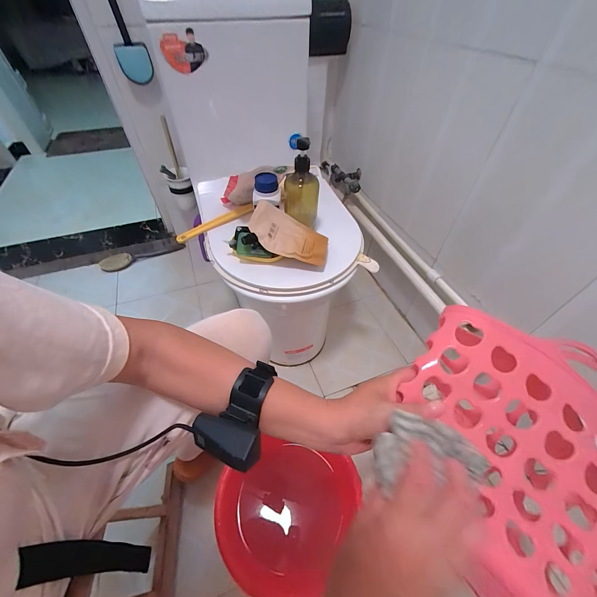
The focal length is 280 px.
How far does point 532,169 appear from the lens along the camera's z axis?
1.879 ft

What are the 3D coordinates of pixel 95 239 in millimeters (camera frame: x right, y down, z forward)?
(-866, -253, 1173)

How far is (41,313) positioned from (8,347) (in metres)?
0.033

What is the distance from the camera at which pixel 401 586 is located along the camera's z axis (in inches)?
7.31

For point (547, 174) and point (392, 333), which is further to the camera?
point (392, 333)

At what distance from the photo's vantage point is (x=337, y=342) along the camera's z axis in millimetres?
990

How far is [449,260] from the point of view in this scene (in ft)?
2.568

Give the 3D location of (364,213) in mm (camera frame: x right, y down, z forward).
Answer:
(245, -314, 1020)

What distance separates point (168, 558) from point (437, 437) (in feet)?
2.219

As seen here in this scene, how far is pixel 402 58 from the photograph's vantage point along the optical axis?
744 millimetres

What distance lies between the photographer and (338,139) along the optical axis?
113.5 centimetres

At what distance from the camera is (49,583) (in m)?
0.282

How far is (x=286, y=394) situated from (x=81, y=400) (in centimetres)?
27.4

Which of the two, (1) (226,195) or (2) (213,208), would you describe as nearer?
(1) (226,195)

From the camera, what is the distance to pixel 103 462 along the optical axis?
13.28 inches

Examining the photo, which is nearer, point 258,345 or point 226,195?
point 258,345

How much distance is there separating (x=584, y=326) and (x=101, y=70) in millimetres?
1325

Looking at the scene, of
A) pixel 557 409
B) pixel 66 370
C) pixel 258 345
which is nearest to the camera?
pixel 66 370

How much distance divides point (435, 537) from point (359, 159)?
4.179 ft

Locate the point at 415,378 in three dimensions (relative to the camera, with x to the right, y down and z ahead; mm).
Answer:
(125, 84, 292)

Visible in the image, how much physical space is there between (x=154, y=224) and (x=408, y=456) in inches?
52.71

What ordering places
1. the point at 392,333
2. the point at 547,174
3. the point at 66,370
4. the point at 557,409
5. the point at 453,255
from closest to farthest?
the point at 66,370 → the point at 557,409 → the point at 547,174 → the point at 453,255 → the point at 392,333

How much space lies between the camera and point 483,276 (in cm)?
72.8
